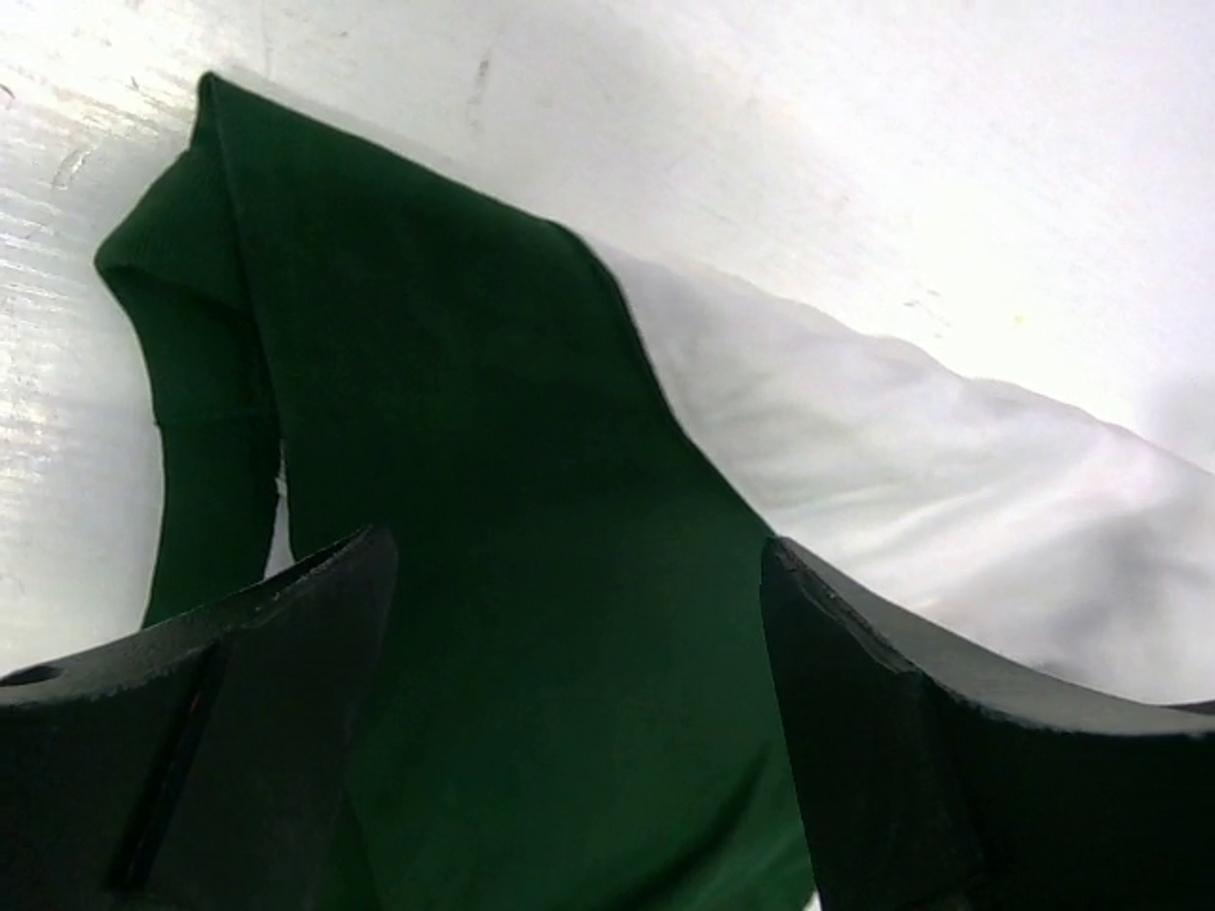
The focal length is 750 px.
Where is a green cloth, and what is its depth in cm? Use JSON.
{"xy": [572, 750], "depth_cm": 22.7}
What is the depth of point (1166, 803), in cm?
4.6
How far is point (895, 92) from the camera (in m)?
0.23
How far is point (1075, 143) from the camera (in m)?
0.27
